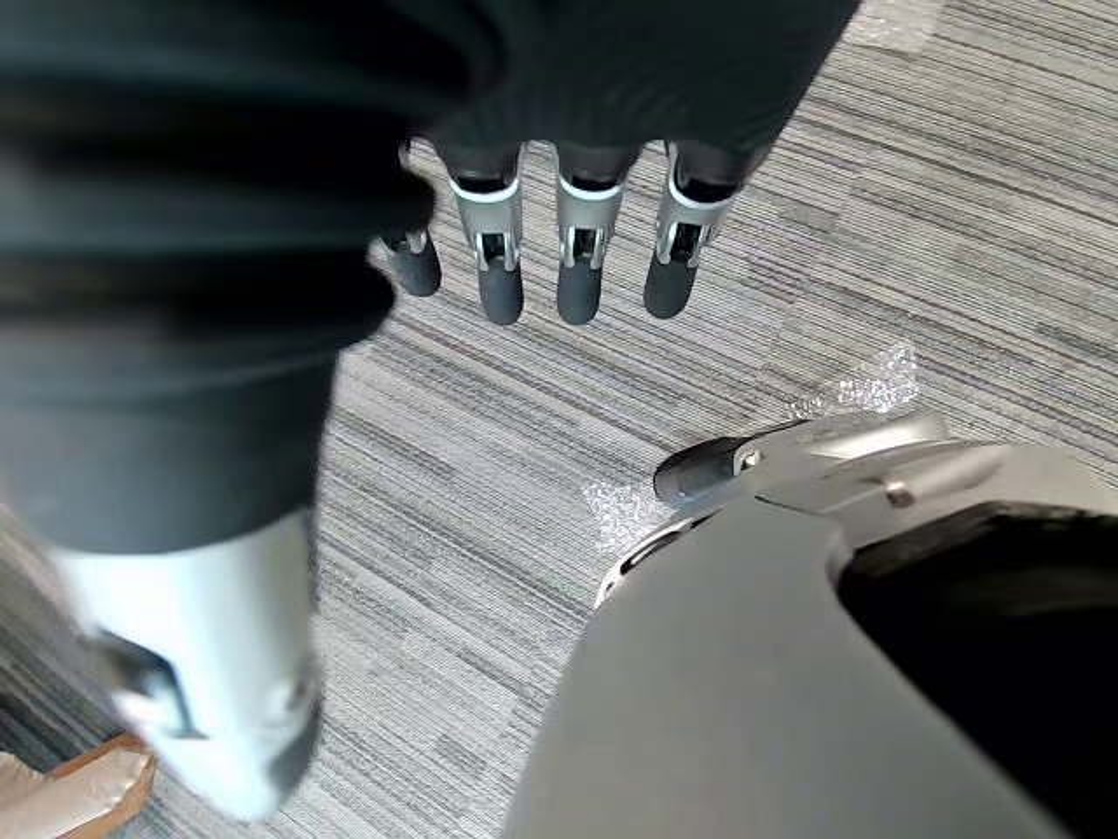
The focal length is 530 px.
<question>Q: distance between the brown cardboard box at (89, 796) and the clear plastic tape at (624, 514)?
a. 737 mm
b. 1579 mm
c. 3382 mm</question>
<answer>a</answer>
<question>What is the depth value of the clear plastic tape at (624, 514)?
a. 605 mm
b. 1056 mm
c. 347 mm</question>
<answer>a</answer>
